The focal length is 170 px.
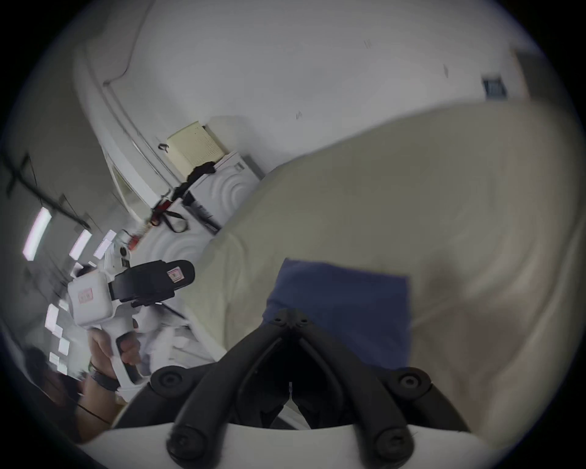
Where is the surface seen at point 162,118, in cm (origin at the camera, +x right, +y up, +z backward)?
(-158.3, 140.3, -138.5)

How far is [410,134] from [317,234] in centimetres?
51.0

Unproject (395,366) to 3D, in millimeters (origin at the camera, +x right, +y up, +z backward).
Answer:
(100, -129, -118)

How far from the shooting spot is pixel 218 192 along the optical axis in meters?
1.14

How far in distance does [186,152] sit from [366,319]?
1.58 m

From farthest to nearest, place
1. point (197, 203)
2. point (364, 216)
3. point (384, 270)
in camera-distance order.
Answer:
point (197, 203) → point (364, 216) → point (384, 270)

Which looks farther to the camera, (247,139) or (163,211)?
(247,139)

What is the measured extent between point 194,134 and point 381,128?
4.728 ft

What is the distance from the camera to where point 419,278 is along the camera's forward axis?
6.91 inches

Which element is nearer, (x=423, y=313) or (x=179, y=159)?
(x=423, y=313)

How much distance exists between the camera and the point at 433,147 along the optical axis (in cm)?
32.3

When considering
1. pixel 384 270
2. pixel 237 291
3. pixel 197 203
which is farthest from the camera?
pixel 197 203

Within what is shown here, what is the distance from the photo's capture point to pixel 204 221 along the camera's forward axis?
3.646 feet

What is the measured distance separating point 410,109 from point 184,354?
1938 millimetres

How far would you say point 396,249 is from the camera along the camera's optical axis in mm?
229

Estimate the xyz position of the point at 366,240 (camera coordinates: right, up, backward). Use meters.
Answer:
(0.124, -0.010, -0.279)

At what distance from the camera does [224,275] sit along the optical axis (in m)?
0.53

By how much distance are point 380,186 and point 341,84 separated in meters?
0.83

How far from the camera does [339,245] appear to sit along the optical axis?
31.3 centimetres

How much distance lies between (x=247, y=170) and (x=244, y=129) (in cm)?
35.9

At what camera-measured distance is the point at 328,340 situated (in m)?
0.07

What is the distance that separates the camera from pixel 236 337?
0.30 m

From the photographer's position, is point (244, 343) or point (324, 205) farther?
point (324, 205)
